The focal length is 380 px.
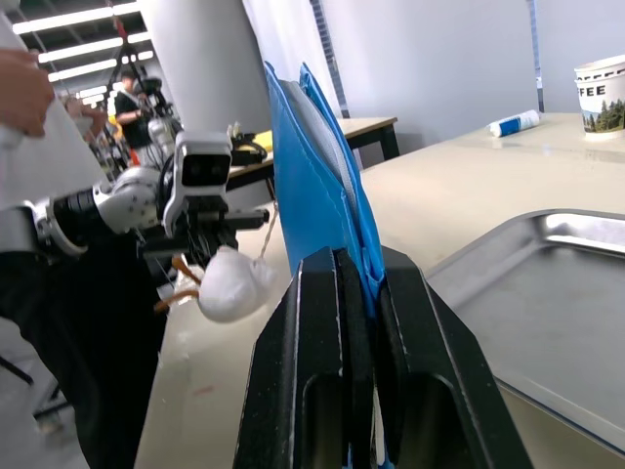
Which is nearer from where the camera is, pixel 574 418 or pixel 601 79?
pixel 574 418

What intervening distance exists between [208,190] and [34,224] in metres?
0.195

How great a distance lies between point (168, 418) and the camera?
0.283m

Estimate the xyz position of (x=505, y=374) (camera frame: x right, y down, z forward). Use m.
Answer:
(0.112, 0.082, 0.218)

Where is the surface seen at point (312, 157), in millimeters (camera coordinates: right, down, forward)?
(0, -22, 116)

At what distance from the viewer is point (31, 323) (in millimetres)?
710

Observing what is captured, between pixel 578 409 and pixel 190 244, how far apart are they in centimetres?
29.4

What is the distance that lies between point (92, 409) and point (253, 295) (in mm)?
749

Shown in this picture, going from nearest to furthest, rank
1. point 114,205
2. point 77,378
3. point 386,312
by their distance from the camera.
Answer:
point 386,312 → point 114,205 → point 77,378

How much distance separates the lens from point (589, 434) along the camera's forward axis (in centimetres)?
17.6

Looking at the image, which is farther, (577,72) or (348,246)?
(577,72)

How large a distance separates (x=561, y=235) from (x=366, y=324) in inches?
14.21

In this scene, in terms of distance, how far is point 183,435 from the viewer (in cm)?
26.3

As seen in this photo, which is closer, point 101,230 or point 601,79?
point 101,230

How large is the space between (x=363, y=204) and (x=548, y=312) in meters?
0.256

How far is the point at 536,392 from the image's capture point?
7.98 inches

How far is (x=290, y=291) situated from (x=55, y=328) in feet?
2.725

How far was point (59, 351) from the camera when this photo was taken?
0.745 meters

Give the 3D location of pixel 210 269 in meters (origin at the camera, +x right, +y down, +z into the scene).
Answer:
(-0.071, 0.026, 0.269)

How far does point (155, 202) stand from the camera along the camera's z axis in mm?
397

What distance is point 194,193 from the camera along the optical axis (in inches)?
13.36

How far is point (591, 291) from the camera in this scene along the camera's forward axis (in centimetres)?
28.3

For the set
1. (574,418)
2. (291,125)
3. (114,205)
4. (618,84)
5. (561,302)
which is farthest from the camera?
(618,84)
